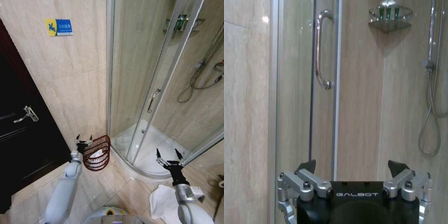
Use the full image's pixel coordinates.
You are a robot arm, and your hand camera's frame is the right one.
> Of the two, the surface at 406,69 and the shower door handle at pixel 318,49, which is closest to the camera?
Going with the shower door handle at pixel 318,49.
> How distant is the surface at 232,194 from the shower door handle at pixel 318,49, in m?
They're about 0.641 meters apart.
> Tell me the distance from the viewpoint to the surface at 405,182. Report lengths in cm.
The depth is 13.3 centimeters.
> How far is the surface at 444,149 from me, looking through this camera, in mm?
That's 858 millimeters.
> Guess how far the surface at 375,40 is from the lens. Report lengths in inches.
Close to 45.6 inches.
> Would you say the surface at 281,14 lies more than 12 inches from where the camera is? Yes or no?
Yes.
